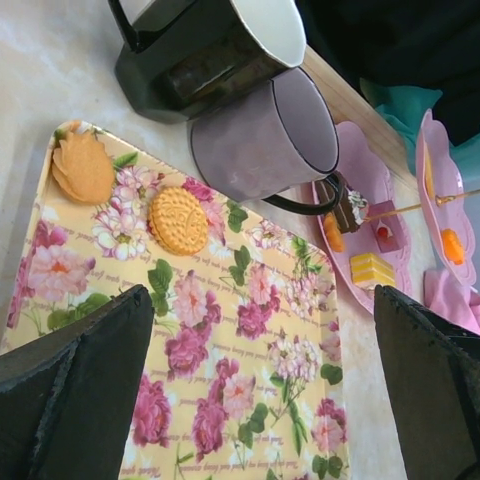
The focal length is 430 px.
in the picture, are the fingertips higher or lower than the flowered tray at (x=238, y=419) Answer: higher
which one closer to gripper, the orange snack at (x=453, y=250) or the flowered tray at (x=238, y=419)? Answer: the flowered tray
